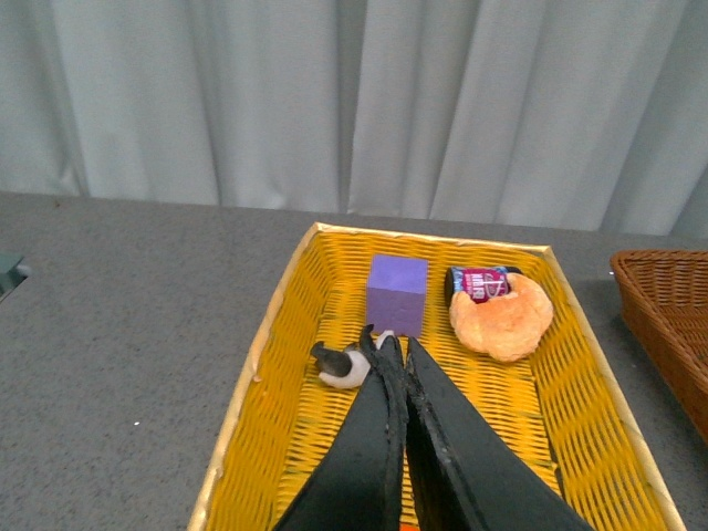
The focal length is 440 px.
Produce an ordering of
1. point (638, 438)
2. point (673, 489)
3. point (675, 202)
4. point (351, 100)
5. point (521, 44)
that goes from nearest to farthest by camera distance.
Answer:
point (638, 438)
point (673, 489)
point (521, 44)
point (351, 100)
point (675, 202)

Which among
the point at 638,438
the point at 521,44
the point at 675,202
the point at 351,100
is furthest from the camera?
the point at 675,202

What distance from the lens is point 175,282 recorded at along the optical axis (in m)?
0.52

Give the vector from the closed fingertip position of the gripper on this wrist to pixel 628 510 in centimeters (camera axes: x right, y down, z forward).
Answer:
(16.6, 13.4, 17.8)

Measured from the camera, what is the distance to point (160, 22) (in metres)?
0.52

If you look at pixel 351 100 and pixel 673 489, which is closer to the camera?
pixel 673 489

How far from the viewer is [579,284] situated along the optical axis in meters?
0.55

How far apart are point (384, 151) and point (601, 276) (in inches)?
12.87

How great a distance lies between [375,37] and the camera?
1.632 ft

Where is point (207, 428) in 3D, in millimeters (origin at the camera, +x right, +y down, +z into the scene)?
(-121, 129, 364)

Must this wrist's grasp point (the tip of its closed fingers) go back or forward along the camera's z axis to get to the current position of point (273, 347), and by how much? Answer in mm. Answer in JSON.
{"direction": "forward", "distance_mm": 263}

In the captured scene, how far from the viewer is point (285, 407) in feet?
1.16

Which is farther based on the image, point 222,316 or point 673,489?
point 222,316

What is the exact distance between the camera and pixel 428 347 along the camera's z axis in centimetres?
44.2

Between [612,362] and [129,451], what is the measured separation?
0.46 m

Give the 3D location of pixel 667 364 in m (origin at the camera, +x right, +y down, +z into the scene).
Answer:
(0.293, 0.086, 0.407)

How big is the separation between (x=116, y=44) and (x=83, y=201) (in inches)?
9.51

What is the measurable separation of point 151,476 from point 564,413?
1.085 ft

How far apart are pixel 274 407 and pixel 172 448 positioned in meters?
0.09

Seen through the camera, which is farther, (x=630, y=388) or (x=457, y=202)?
(x=457, y=202)

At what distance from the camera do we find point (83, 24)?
0.53 m

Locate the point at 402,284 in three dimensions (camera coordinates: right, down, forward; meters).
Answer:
(0.046, 0.012, 0.423)

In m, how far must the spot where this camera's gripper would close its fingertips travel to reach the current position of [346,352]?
0.29

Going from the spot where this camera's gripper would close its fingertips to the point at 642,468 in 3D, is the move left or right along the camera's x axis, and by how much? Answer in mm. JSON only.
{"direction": "right", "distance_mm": 177}

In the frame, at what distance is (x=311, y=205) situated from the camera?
25.94 inches

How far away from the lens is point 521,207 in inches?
25.71
